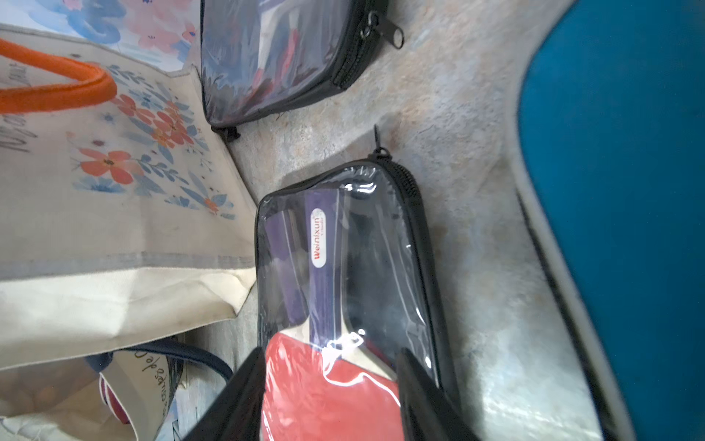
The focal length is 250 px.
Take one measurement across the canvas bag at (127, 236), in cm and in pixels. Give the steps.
Real size ~ 33.8 cm
Edges: (127, 57), (127, 346)
Apparent size = 346 - 57 = 289 px
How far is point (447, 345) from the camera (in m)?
0.124
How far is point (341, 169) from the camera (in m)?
0.155
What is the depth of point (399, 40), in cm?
15.0
